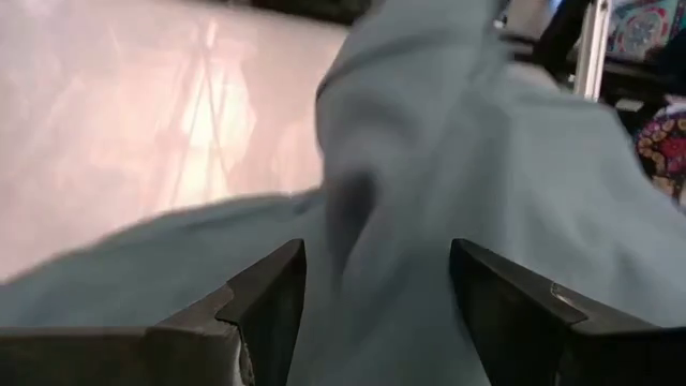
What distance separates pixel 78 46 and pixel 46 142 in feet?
0.377

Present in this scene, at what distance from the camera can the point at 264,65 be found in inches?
13.06

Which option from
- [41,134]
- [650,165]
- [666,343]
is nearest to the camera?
[666,343]

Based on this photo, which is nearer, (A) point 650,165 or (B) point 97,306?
(B) point 97,306

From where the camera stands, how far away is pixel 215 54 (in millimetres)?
324

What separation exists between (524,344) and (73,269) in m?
0.179

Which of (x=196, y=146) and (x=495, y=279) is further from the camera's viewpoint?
(x=196, y=146)

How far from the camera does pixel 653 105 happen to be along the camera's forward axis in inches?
21.82

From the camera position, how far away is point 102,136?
0.226 metres

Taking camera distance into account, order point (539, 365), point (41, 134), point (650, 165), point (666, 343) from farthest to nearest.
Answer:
point (650, 165)
point (41, 134)
point (539, 365)
point (666, 343)

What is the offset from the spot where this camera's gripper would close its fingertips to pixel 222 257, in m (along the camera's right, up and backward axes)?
(-0.070, -0.011, -0.057)

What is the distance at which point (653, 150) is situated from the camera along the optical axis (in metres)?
2.029

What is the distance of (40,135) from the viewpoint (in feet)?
0.702

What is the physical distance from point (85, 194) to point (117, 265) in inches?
2.56

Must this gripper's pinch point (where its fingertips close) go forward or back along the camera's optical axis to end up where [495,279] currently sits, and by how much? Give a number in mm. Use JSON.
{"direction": "back", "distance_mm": 30}

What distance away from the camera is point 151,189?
209mm

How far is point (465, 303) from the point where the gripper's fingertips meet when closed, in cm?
2.9

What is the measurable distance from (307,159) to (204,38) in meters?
0.184

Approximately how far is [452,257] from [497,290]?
2.7 cm

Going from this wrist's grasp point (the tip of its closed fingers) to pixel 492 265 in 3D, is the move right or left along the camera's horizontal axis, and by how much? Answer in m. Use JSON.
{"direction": "right", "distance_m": 0.025}

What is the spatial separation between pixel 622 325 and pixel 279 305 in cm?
6.5

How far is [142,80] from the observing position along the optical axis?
0.893 feet

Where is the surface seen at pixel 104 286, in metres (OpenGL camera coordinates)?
(-0.107, -0.040, -0.152)

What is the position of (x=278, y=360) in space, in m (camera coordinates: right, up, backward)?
(-0.016, -0.038, -0.079)

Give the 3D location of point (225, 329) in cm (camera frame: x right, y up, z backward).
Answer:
(-2.0, -2.2, -5.6)

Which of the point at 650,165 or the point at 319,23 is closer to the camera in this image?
the point at 319,23

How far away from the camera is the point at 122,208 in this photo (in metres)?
0.196
